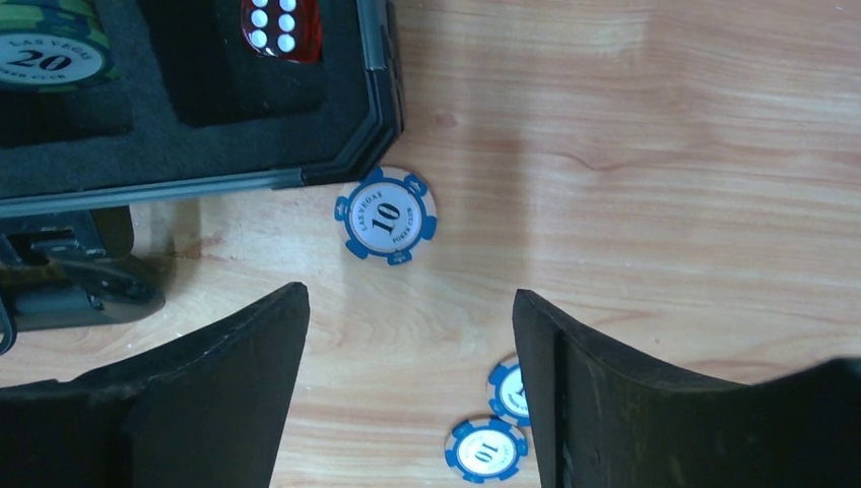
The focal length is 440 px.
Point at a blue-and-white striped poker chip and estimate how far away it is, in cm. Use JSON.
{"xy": [384, 205], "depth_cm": 17.0}
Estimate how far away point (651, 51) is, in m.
0.152
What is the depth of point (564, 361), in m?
0.090
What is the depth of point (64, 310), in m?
0.164
